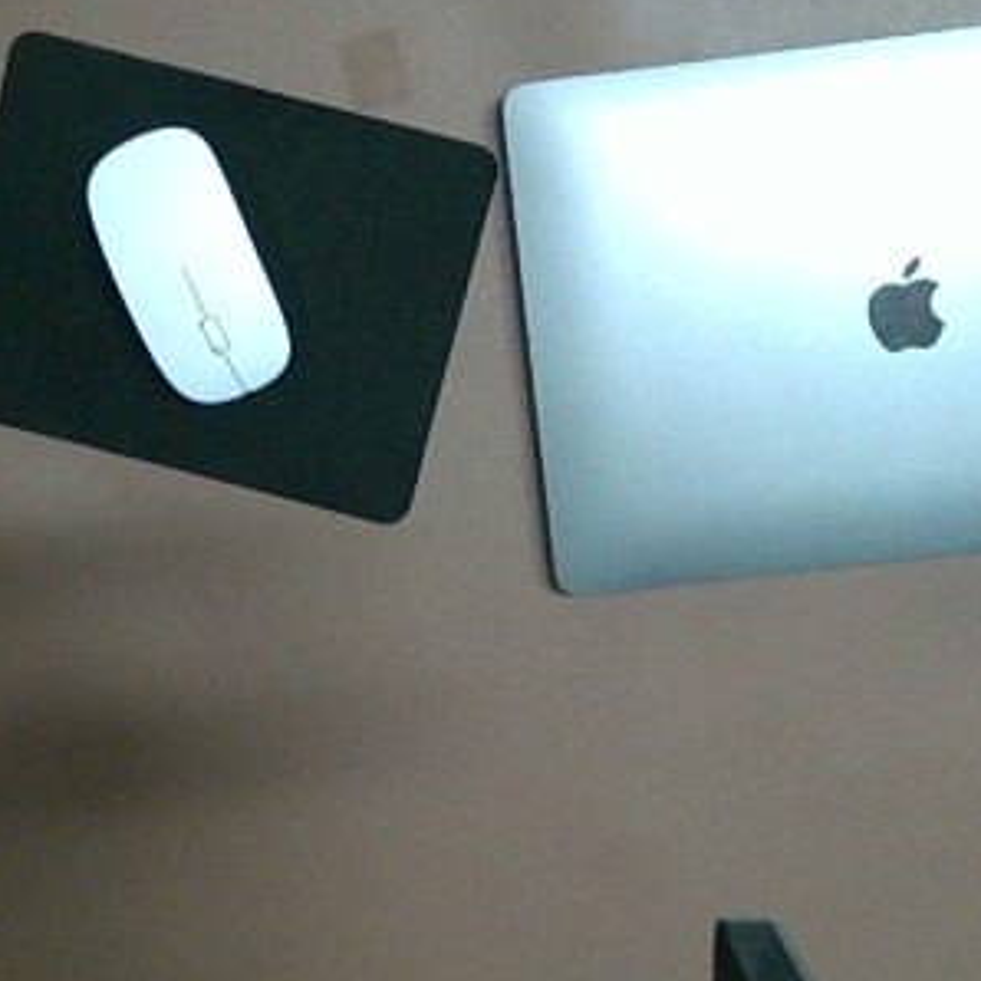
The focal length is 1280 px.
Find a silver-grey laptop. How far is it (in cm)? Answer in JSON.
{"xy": [923, 294], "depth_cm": 51.2}
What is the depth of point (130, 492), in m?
0.545
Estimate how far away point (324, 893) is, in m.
0.570
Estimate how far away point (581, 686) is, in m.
0.550
